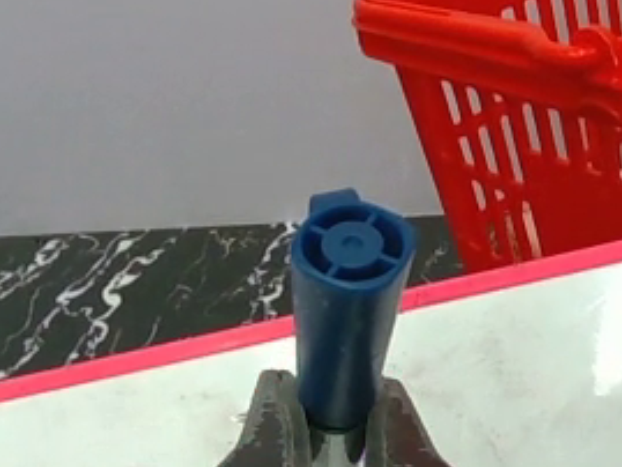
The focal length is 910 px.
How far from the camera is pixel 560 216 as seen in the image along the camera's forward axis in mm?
365

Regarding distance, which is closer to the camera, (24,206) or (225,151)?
(225,151)

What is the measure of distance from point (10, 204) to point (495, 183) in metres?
0.576

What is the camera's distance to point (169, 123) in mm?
742

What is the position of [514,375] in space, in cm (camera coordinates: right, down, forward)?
(5.4, 3.7, 23.4)

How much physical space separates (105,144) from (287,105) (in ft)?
0.567

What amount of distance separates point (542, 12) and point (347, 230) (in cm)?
39.4

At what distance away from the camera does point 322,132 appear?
2.317 feet

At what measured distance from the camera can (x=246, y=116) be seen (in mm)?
717

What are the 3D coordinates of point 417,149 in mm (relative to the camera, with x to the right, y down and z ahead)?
(81, -63, 687)

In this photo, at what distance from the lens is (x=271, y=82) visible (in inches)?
27.35

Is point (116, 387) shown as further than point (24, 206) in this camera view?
No

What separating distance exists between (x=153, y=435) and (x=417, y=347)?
7.6cm

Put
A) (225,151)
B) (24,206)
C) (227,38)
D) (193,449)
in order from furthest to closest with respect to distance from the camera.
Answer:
(24,206) → (225,151) → (227,38) → (193,449)

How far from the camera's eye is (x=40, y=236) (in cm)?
84.5

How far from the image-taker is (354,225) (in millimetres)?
92

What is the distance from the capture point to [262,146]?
72.9 centimetres

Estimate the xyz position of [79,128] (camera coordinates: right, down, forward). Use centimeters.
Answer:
(-19.2, -8.7, 77.3)

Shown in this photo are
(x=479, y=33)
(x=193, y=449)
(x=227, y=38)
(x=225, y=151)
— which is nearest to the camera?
(x=193, y=449)

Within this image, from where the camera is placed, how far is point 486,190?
0.401m

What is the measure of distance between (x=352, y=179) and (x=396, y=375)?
0.489 meters

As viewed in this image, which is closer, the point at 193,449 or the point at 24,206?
the point at 193,449

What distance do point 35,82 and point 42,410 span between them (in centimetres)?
55.4
